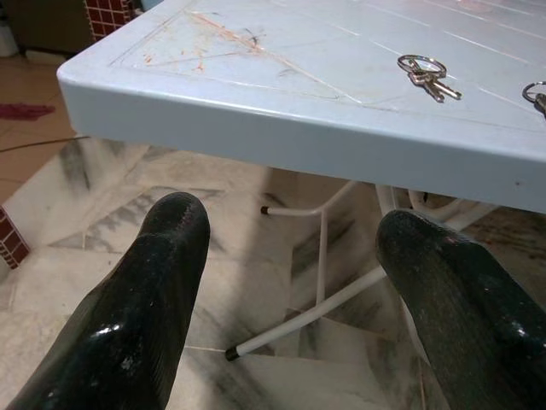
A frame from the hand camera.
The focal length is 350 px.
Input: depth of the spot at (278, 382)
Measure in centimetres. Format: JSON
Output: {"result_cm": 79.1}
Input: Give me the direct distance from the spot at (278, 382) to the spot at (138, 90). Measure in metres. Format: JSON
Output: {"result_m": 0.749}
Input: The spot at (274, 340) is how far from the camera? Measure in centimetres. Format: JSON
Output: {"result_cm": 84.1}
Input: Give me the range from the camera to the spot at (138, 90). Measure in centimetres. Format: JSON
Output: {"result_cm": 22.7}
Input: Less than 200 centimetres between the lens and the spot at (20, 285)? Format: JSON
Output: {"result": true}
